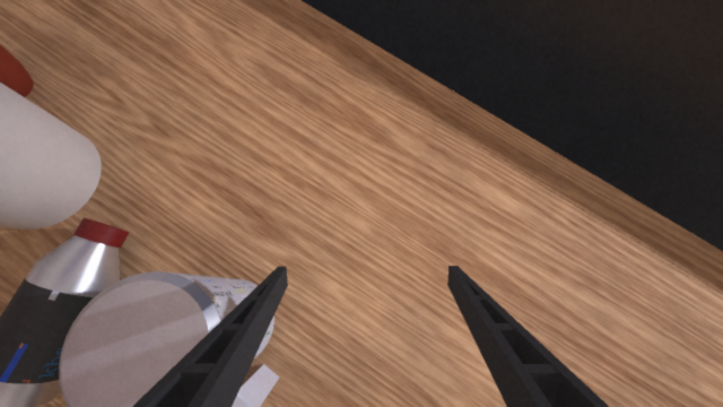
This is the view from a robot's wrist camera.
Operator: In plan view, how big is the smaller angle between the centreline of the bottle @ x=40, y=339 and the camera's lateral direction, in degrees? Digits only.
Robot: 72
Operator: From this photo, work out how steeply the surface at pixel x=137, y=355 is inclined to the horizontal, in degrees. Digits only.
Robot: 0
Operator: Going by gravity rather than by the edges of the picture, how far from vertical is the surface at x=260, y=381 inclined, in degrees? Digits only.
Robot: 0
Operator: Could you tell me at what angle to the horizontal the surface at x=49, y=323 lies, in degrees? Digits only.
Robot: 37
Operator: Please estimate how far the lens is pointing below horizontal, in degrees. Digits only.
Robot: 74
